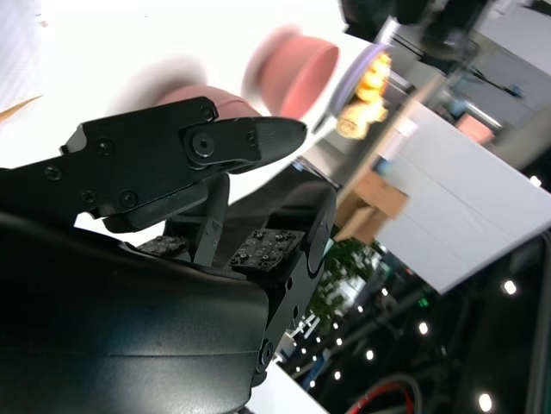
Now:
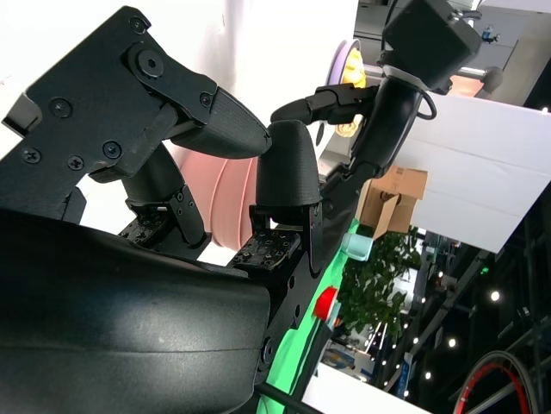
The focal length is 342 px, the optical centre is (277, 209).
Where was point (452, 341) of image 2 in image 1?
[370, 353]
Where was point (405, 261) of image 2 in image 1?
[358, 270]
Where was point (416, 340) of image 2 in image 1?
[339, 341]
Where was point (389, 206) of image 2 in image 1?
[362, 215]
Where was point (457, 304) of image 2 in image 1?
[388, 323]
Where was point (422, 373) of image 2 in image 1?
[333, 371]
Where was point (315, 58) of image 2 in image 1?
[343, 47]
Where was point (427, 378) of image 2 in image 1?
[336, 377]
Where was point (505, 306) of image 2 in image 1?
[428, 340]
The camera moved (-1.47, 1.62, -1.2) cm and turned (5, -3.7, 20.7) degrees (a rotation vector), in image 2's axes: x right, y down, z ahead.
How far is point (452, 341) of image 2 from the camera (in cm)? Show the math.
Same point in image 1: (370, 353)
Lens distortion: small
Corrected for the turn = (370, 353) rotated by (-5, 3.7, -20.7) degrees = (451, 343)
Parallax in y = 343 - 341 = 2 px, too small to triangulate
Depth by eye ≈ 415.7 cm
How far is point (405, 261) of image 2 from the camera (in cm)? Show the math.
Same point in image 1: (358, 270)
Lens distortion: small
Corrected for the turn = (358, 270) rotated by (-5, 3.7, -20.7) degrees = (405, 264)
Parallax in y = 264 - 261 = 3 px, too small to triangulate
Depth by eye ≈ 341.0 cm
